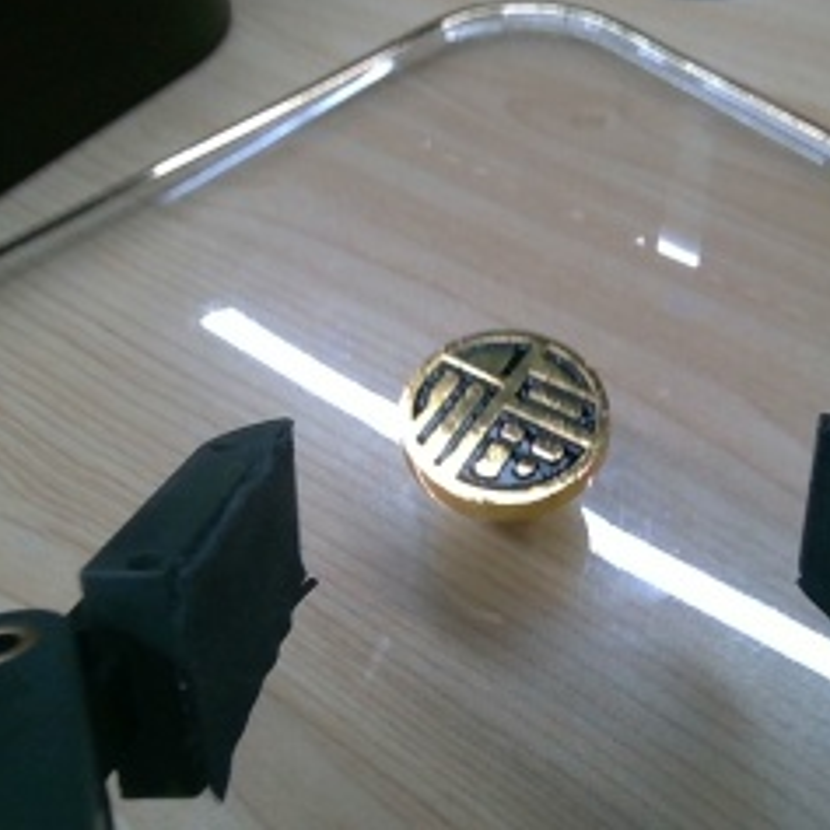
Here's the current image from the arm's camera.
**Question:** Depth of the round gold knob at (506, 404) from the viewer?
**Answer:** ~11.9 centimeters

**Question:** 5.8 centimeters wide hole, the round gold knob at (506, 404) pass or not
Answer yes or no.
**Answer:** yes

